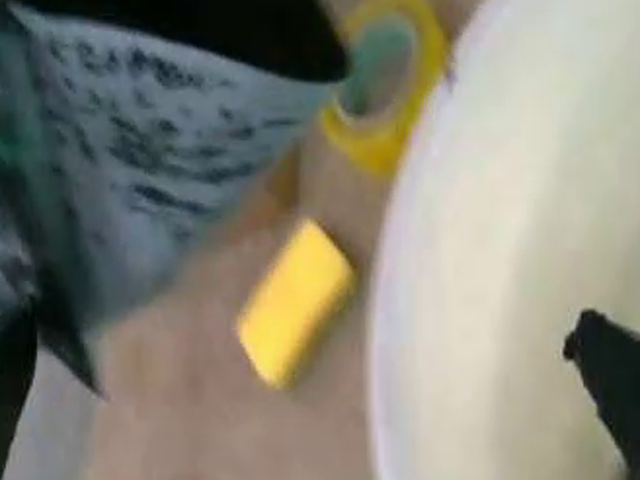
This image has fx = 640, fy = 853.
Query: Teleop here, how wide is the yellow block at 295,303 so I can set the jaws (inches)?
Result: 2.8 in.
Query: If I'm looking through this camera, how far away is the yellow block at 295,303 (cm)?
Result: 56.5 cm.
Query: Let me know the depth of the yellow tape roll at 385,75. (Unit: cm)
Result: 57.7 cm.
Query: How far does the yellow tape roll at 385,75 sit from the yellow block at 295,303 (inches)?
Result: 7.0 in.
